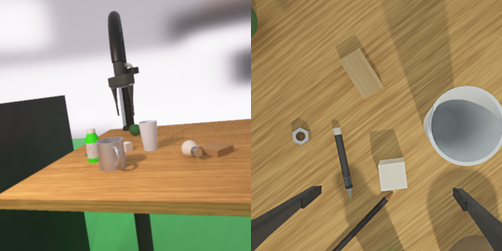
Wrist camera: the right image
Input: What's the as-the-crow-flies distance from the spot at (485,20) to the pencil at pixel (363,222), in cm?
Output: It's about 31.3 cm.
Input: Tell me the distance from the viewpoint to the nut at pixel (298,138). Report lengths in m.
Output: Roughly 0.277 m.
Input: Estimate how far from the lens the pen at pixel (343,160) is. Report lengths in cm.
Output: Close to 26.7 cm.
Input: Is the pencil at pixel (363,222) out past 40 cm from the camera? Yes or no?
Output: No
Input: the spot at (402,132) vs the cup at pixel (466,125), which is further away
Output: The spot at (402,132), I'd say.
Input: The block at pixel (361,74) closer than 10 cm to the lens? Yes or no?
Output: No
